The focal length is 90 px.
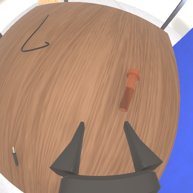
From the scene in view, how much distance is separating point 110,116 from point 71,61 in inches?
5.93

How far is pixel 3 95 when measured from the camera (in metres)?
0.156

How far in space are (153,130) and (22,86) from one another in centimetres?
33.7

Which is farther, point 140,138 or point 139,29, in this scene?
point 139,29

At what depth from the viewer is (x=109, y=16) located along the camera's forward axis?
257 millimetres

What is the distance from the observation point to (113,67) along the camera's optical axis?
19.6 centimetres

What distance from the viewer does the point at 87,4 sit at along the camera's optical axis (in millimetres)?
283

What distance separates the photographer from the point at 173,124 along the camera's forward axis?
6.95 inches

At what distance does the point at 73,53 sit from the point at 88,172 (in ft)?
0.904

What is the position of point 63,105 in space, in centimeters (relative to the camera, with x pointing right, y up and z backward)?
(-6.7, -1.8, -16.8)

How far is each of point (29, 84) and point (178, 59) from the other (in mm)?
647

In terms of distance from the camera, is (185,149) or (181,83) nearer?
(185,149)

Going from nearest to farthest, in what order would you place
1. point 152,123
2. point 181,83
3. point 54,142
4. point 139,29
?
1. point 54,142
2. point 152,123
3. point 139,29
4. point 181,83

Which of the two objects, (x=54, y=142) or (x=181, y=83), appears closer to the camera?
(x=54, y=142)

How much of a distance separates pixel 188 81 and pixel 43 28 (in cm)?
62.4

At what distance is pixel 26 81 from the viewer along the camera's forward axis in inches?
6.77

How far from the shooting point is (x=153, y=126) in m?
0.172

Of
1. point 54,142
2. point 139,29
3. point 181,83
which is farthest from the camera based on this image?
point 181,83

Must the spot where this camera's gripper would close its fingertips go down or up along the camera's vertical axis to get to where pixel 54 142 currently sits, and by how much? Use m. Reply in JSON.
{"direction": "down", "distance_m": 0.044}

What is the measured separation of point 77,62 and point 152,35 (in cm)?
32.8

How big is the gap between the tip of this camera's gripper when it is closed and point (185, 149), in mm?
331

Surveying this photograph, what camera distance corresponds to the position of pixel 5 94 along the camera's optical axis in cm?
15.8

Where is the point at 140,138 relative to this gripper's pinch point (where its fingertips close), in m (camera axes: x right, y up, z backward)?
(0.083, -0.044, -0.017)

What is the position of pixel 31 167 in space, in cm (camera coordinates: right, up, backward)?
(-16.1, -17.1, -12.5)

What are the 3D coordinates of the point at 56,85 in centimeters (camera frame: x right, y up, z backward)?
(-8.7, 2.4, -17.6)

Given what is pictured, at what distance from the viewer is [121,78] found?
0.191m
